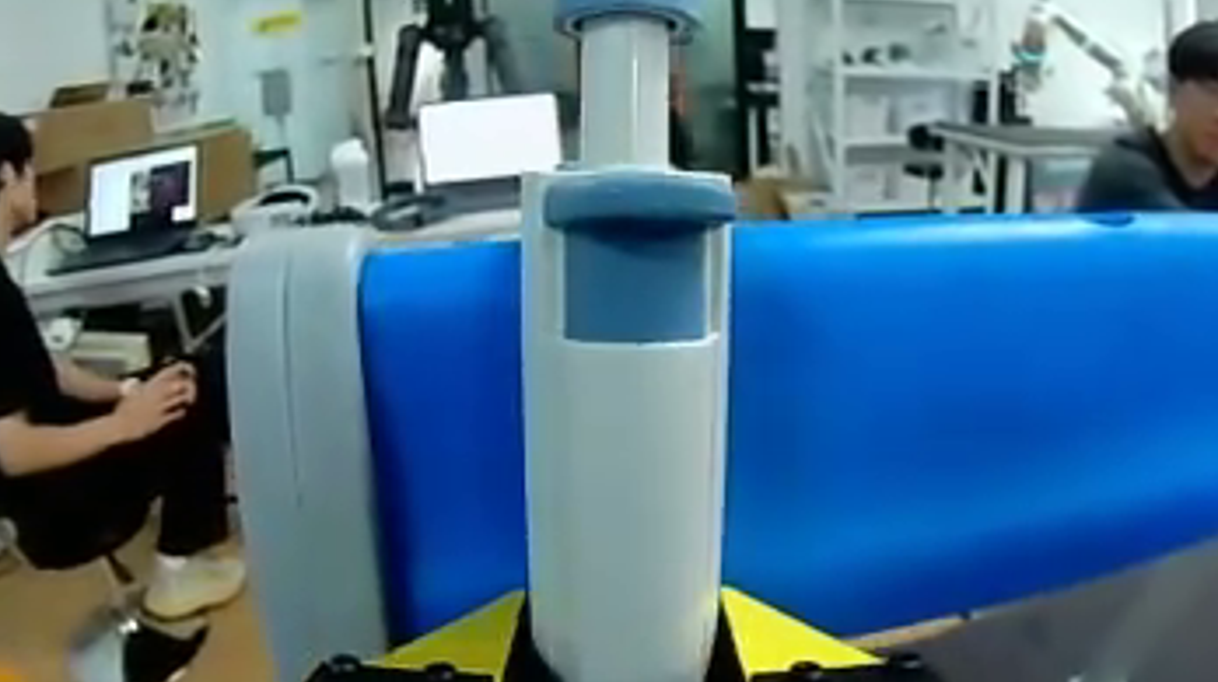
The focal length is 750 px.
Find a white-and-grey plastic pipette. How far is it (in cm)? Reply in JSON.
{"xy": [624, 393], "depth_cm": 8.2}
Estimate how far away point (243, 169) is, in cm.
310.0
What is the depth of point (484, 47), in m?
2.865
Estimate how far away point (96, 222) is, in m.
1.599
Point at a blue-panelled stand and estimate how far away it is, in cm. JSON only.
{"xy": [1037, 407], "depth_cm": 11.0}
